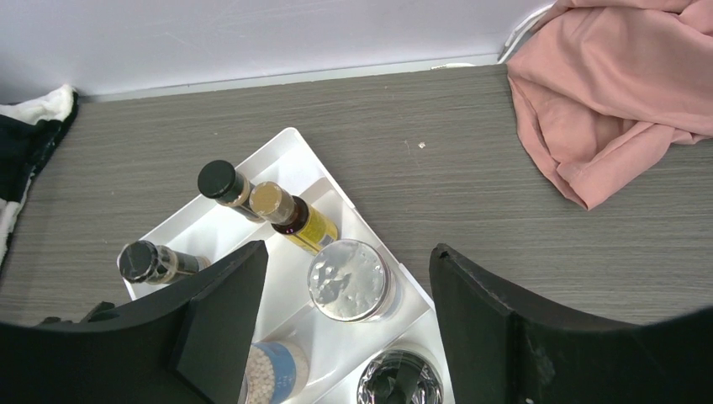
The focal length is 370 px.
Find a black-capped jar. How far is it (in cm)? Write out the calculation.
Position in the image: (226, 187)
Edges: (226, 206), (242, 174)
Span in pixels = sqrt((242 - 226)**2 + (206 - 174)**2) = 36 px
Actual span ~ 3.6 cm
Distance from the camera = focal length * actual span / span in pixels = 370 * 3.6 / 36 = 37.0 cm
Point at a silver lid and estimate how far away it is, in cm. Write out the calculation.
Position in the image: (347, 277)
Edges: (315, 304), (381, 257)
Span in pixels = sqrt((381 - 315)**2 + (304 - 257)**2) = 81 px
Actual span ~ 5.6 cm
Distance from the camera = focal length * actual span / span in pixels = 370 * 5.6 / 81 = 25.6 cm
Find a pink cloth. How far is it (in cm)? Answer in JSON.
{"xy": [610, 71], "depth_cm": 34.0}
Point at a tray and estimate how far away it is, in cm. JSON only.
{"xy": [206, 231], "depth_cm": 46.2}
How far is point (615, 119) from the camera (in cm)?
37.4
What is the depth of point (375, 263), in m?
0.252
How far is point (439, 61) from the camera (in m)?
0.478
